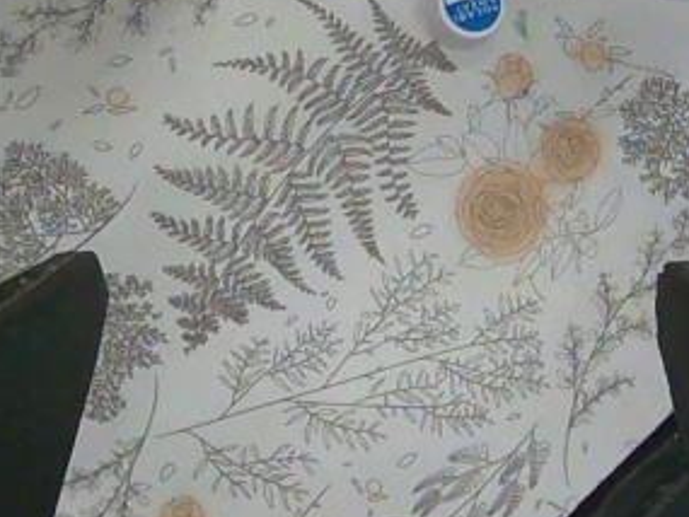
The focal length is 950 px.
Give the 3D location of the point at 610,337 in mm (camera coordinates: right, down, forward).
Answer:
(112, 33, 398)

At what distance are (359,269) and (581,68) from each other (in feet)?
0.428

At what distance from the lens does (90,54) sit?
0.358 m

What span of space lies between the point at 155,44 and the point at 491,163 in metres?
0.143

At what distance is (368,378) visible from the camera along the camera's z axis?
0.377 meters

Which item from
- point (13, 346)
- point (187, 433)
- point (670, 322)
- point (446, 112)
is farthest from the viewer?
point (446, 112)

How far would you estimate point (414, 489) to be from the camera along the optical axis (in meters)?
0.379

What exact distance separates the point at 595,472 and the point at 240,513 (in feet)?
0.476

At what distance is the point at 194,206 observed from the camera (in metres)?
0.364

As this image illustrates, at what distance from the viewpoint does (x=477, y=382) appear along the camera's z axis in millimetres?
386

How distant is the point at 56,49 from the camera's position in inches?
13.98

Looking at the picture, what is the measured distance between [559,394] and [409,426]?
0.213 ft

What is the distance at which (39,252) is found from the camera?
35.3 centimetres

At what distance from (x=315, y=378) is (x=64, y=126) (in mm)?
134

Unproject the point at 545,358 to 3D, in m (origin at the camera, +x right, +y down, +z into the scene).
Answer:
(0.083, 0.041, 0.392)

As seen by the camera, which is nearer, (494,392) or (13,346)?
(13,346)

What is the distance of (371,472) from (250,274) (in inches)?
3.54

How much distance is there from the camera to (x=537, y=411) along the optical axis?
0.391 m

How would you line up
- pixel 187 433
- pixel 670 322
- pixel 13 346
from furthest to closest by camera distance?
pixel 187 433, pixel 670 322, pixel 13 346

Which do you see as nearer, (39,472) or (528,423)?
(39,472)

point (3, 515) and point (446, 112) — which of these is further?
point (446, 112)

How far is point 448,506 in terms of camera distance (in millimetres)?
382

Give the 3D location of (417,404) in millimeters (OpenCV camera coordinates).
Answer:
(29, 57, 381)
